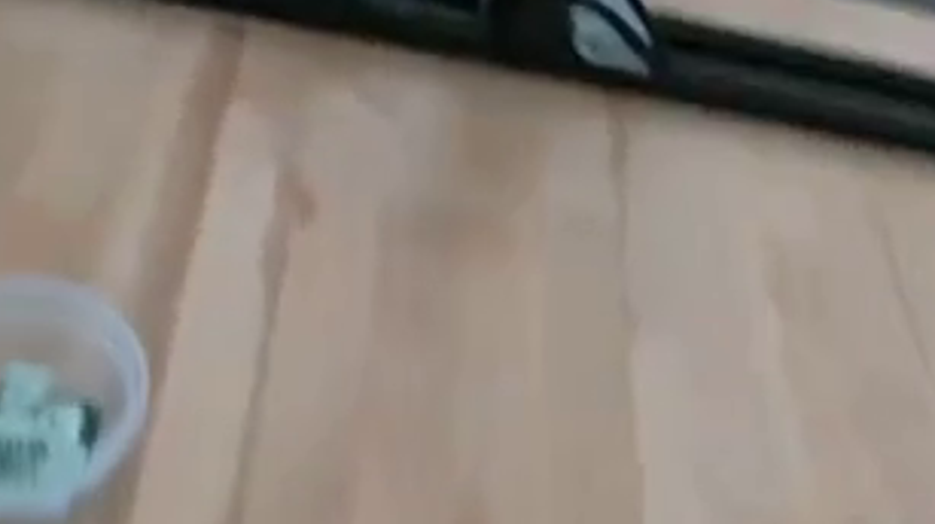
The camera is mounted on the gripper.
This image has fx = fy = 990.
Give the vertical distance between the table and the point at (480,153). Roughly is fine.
Its height is 0 mm.

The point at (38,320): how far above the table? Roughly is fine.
It's 17 mm up.

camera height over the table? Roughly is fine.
The camera is at 395 mm.

